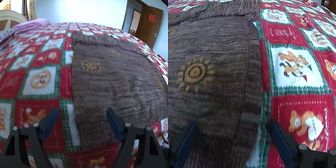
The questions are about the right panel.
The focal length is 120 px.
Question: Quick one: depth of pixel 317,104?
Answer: 5.1 in

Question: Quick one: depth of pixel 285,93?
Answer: 5.4 in

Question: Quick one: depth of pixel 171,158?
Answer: 1.9 in

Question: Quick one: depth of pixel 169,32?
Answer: 9.5 in

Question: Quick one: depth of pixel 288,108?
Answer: 5.0 in

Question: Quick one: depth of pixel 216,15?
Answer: 10.6 in

